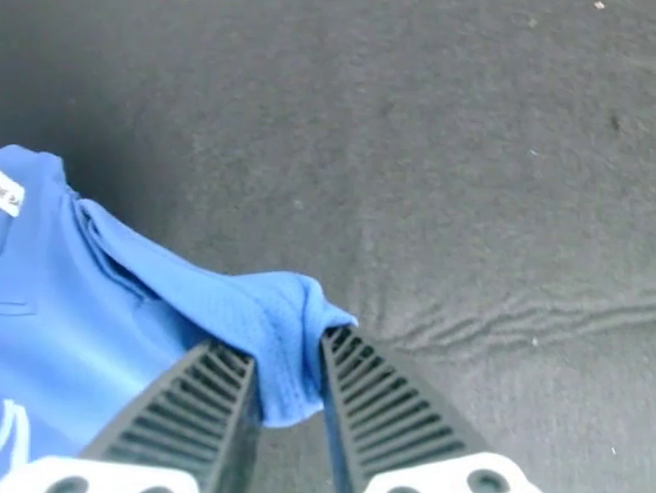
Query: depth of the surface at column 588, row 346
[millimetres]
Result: 269
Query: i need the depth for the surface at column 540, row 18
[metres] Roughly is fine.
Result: 0.27
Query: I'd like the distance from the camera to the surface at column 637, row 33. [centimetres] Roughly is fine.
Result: 27
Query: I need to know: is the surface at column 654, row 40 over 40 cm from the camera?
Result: No.
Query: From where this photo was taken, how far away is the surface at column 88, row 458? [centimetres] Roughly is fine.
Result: 8
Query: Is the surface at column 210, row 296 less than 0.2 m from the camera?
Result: Yes.
